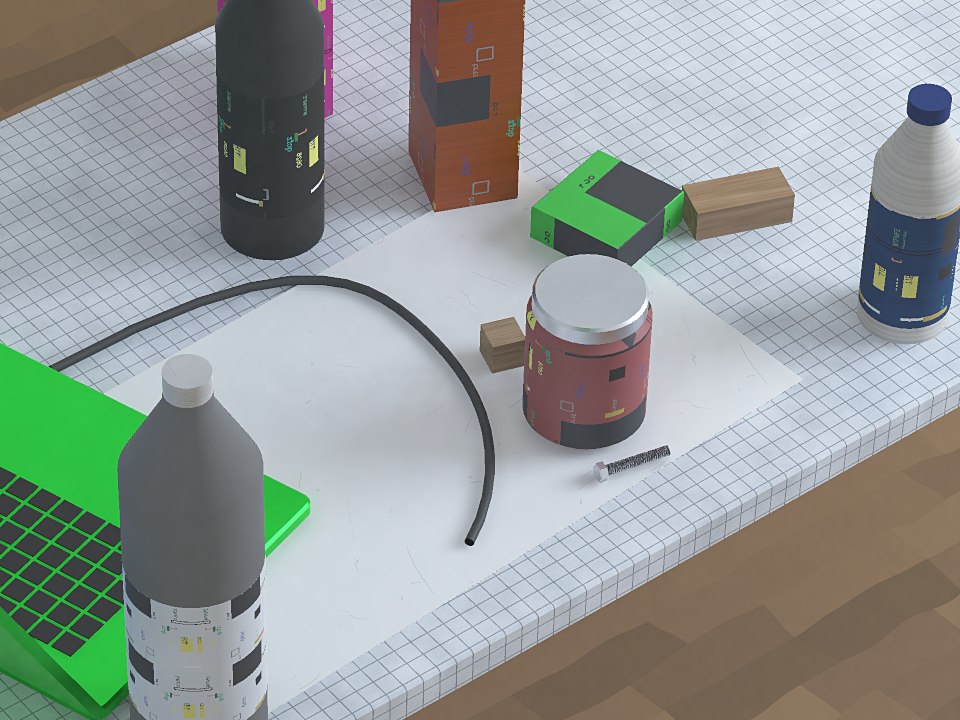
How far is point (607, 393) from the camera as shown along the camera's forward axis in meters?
2.757

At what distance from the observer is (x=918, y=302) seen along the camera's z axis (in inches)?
112.55

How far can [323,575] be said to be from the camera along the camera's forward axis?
270.4 centimetres

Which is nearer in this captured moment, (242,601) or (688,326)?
(242,601)

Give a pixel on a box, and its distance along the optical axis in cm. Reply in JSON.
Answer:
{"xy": [607, 211], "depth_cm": 293.7}

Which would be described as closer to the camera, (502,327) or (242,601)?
(242,601)

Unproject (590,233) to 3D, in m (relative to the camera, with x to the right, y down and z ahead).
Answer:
(0.079, -0.091, 2.919)

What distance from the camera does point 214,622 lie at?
2.478 metres

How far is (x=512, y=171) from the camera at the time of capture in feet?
9.748

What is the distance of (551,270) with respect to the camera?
276.3 centimetres

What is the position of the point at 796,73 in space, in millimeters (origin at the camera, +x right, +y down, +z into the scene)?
(242, -219, 3108)

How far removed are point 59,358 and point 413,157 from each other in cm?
32.9

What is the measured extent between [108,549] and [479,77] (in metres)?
0.458

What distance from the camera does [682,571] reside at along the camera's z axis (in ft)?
12.724

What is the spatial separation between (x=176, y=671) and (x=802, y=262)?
0.665m

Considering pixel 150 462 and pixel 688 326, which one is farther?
pixel 688 326

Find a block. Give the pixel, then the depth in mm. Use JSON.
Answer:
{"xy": [737, 203], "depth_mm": 2954}

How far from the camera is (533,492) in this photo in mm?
2766

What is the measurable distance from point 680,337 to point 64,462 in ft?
1.480
